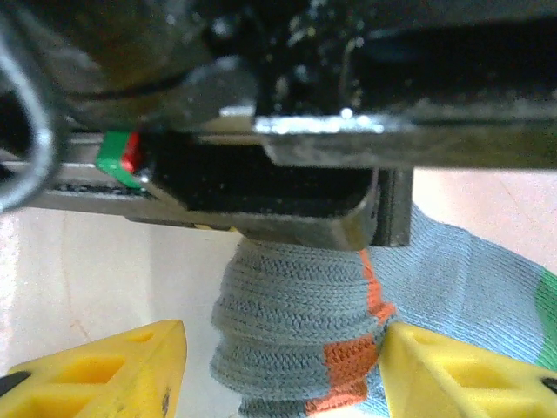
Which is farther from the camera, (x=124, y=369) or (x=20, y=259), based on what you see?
(x=20, y=259)

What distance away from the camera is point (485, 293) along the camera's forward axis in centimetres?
13.8

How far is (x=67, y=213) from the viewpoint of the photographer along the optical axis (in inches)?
4.60

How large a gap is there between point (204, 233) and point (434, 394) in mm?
90

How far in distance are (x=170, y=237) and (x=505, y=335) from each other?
0.132m

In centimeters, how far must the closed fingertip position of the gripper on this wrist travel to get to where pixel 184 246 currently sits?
4.9

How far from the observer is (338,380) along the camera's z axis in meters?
0.082

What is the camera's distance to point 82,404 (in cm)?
6.0

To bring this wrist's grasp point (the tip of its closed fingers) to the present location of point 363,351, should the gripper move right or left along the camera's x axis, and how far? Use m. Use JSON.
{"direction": "right", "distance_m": 0.021}

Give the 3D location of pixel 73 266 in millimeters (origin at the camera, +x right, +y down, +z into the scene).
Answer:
(-67, 19, 111)

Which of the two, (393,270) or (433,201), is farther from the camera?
(433,201)

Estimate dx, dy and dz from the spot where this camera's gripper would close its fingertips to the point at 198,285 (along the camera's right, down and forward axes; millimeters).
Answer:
(-29, -7, 25)

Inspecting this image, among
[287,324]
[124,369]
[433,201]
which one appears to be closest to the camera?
[124,369]

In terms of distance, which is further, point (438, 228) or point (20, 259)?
point (438, 228)

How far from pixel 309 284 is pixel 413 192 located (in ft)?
0.306

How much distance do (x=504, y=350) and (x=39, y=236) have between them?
0.171 metres

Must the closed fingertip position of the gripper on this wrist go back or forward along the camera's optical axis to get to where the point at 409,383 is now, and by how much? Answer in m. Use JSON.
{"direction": "back", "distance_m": 0.028}

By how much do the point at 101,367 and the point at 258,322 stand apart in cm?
3.6

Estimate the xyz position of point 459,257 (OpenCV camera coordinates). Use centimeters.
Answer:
(7.7, 2.0, 14.3)

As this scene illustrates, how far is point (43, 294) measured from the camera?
0.350 feet

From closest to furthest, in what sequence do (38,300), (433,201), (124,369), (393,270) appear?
(124,369)
(38,300)
(393,270)
(433,201)

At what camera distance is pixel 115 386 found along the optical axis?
2.33 inches

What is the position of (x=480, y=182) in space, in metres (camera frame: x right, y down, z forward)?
(0.102, -0.013, 0.169)

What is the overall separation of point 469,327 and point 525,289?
0.035 m

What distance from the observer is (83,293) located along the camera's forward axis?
110 millimetres

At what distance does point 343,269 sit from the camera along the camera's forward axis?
0.088 metres

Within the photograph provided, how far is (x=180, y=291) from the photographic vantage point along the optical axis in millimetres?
117
